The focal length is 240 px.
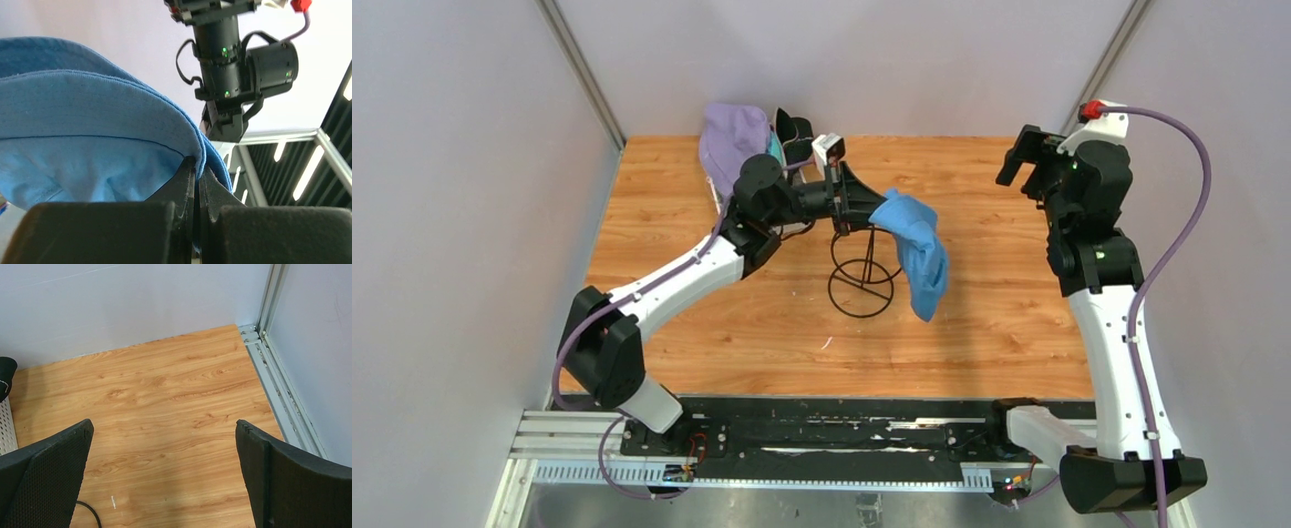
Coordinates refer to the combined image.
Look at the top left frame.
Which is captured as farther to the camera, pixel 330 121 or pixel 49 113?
pixel 330 121

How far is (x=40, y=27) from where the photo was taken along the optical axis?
0.597 m

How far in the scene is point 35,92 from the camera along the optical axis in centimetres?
12.9

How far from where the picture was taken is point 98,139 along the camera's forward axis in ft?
0.485

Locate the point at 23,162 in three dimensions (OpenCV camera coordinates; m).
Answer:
(-0.099, 0.020, 0.162)

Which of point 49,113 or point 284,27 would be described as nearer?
point 49,113

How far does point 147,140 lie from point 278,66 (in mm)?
236

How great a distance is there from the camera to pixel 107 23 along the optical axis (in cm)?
59.5

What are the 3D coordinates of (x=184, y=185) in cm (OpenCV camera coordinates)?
(0.4, 2.2, 9.7)

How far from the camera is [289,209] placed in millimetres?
33

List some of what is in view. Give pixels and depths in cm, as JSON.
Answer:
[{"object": "brim", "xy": [70, 126], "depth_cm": 14.5}]

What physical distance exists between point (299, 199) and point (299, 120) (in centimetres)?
287.1

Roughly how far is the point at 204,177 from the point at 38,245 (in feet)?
0.265

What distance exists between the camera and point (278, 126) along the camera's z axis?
2.710 feet

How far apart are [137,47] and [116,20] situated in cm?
8.0

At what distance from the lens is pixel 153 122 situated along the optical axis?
128 millimetres

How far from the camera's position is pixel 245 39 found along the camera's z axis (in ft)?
0.981

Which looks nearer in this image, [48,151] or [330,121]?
[48,151]
